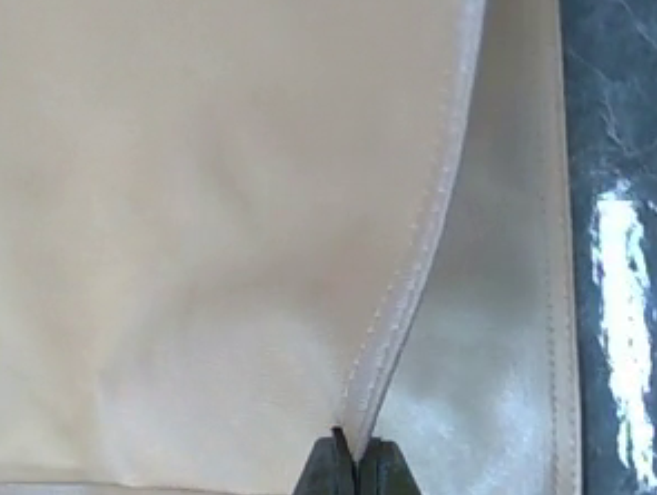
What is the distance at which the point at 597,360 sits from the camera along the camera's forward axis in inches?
8.17

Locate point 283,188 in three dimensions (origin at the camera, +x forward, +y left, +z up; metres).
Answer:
(0.217, 0.011, 0.014)

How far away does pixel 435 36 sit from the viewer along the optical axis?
8.01 inches

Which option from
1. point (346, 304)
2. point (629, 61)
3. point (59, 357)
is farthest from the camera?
point (59, 357)

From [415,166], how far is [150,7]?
0.074m

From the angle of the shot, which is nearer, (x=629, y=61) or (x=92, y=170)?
(x=629, y=61)

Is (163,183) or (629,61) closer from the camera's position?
(629,61)

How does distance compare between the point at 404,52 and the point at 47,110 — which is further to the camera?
the point at 47,110

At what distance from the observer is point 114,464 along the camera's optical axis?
9.39 inches

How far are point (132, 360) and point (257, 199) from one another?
0.056 meters

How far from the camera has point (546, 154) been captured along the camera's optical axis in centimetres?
20.1

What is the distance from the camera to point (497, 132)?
0.667ft

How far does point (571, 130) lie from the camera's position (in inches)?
7.90

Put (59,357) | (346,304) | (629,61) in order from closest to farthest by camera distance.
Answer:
(629,61) < (346,304) < (59,357)

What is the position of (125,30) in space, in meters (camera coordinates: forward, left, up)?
(0.219, 0.049, 0.052)

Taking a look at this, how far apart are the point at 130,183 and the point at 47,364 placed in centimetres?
5.6

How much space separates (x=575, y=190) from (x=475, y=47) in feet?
0.131

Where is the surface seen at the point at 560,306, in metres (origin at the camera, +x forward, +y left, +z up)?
(0.207, -0.056, -0.014)

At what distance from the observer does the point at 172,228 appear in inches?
8.86

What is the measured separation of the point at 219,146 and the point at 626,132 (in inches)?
3.81

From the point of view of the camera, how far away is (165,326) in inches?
9.03

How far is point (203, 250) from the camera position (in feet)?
0.735

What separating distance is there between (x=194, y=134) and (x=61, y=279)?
54mm
